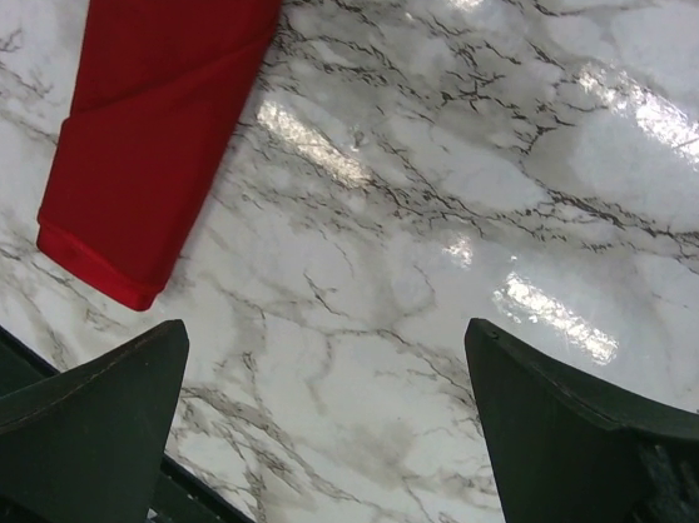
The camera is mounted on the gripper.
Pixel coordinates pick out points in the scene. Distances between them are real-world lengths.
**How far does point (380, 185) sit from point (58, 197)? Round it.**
18 cm.

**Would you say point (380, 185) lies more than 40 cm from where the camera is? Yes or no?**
No.

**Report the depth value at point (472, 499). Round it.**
28 cm.

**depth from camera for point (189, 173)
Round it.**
24 cm.

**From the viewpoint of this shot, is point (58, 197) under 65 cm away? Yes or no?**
Yes.

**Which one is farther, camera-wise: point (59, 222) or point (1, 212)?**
Point (1, 212).

